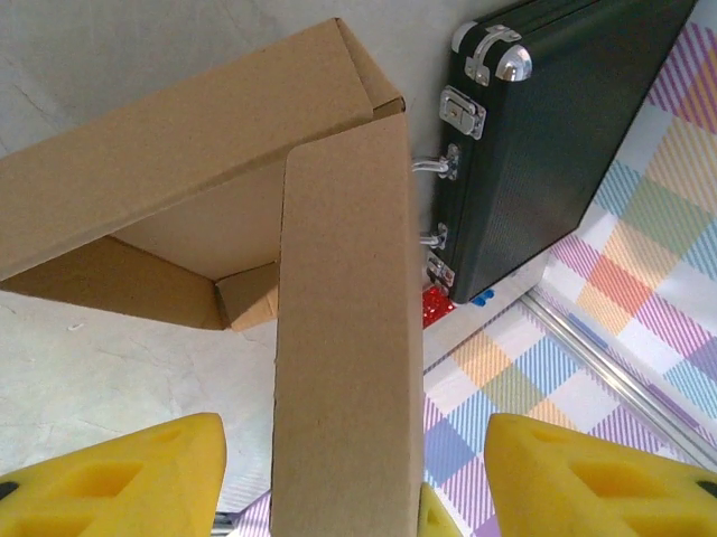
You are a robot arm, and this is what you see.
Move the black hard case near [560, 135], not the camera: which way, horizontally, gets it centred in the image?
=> left
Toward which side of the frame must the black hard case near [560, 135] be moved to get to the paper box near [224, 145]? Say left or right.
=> left
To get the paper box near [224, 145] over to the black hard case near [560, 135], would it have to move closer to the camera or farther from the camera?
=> farther
